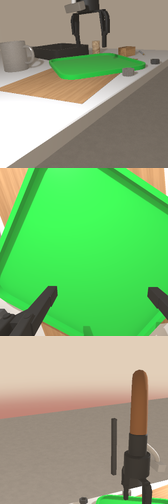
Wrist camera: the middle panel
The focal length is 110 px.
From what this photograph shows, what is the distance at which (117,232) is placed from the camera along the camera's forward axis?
0.16m

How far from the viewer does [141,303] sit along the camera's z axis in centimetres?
18.3

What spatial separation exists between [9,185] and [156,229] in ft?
0.74

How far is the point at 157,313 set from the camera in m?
0.18

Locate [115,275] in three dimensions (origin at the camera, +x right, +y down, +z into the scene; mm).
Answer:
(51, 39, 177)

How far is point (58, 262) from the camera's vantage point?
182mm

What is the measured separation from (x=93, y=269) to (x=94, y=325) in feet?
0.36

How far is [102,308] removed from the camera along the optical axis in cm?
19.2

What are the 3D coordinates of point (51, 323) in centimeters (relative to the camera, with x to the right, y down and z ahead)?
(-5.9, 12.7, 19.9)

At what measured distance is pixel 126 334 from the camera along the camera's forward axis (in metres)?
0.20

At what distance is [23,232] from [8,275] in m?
0.08

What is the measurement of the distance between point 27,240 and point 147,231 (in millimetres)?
184

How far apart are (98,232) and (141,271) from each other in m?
0.09

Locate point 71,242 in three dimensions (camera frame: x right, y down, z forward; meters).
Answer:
(-0.020, -0.015, 0.172)

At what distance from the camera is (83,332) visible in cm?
20.8

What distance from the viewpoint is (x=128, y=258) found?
0.17m

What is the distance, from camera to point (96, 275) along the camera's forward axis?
7.08 inches
